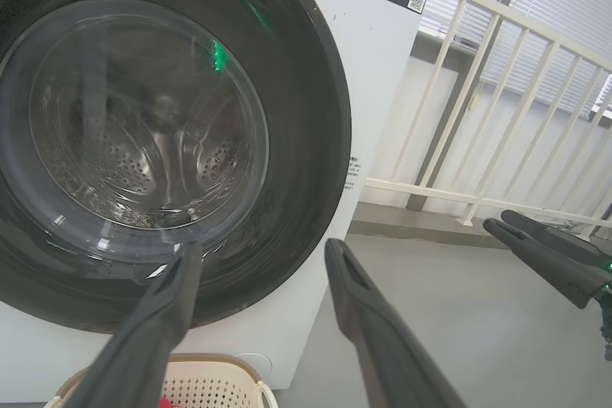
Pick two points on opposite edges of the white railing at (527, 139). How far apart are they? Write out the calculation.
Real size ≈ 83.8 cm
Endpoints: (501, 208), (568, 36)
Size in pixels = sqrt((568 - 501)^2 + (208 - 36)^2) = 185 px
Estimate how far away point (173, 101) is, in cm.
34.5
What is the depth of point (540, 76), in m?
1.340
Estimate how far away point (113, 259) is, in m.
0.389
